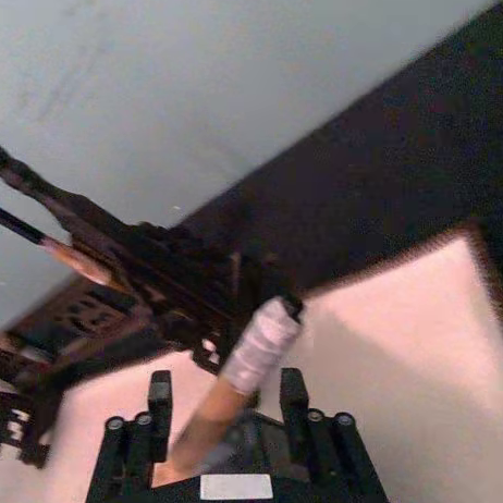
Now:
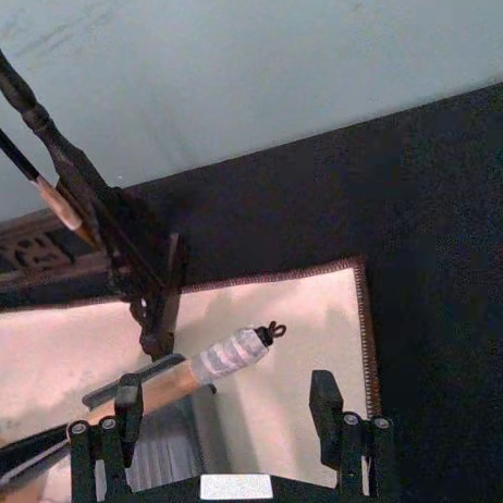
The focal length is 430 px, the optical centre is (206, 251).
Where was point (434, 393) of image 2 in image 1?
out of view
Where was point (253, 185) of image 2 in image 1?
[314, 171]
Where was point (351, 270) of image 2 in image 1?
[461, 242]
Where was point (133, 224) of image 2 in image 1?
[173, 259]
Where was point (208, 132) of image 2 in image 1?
[249, 128]
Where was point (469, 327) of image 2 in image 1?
out of view
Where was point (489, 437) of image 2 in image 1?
out of view
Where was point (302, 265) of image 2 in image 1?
[394, 250]
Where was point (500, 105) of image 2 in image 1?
out of view
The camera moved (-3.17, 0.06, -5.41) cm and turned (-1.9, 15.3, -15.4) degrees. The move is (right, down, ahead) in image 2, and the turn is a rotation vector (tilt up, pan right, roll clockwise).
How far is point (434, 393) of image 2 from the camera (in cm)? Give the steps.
Match in image 1: out of view, so can't triangulate
Estimated depth ≈ 20.9 cm
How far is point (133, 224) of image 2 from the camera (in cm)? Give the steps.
Match in image 1: (173, 259)
Lens distortion: small
With the camera's turn undone = (173, 259) rotated by (1.9, -15.3, 15.4) degrees = (55, 219)
Disparity in x = 55 - 133 = -78 px
Pixels from centre = 55 - 206 = -151 px
Depth = (focal length · move right - pixels from centre · move ahead) / disparity = (430 · (-3.17) - (-151) · (-5.41)) / (-78) = (-1363.1 - 816.91) / (-78) = -2180.01 / (-78) = 27.9 cm
